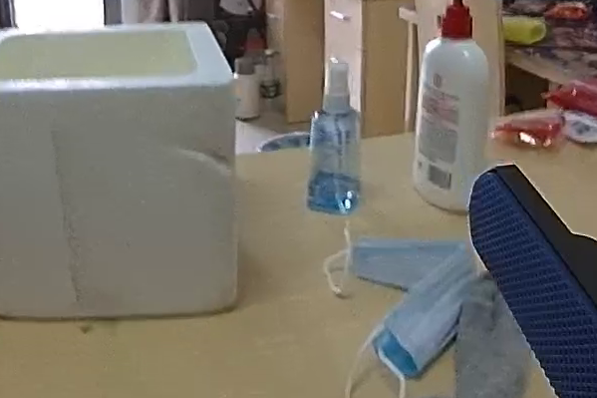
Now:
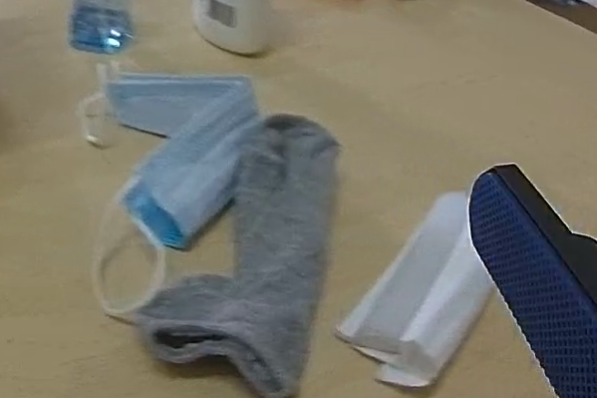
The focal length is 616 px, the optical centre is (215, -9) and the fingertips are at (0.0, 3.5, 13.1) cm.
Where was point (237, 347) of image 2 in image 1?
out of view
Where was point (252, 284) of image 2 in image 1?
out of view
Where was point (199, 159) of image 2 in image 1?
[431, 307]
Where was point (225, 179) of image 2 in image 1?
[450, 322]
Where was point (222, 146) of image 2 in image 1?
[448, 296]
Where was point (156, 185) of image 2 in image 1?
[398, 329]
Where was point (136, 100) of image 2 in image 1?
[375, 259]
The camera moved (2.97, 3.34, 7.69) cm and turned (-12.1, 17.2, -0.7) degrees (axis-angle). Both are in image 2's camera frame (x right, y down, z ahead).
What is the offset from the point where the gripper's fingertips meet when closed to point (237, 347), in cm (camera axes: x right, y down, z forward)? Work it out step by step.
Match in image 1: out of view, so can't triangulate
Depth by eye ≈ 18.6 cm
Right of the camera ≈ 0.8 cm
Down from the camera ≈ 12.2 cm
From the fingertips = (right, down, depth) - fingertips = (0.8, 12.2, 18.6) - (0.0, 3.5, 13.1) = (0.8, 8.7, 5.5) cm
If I closed now, would that point be between the fingertips? no
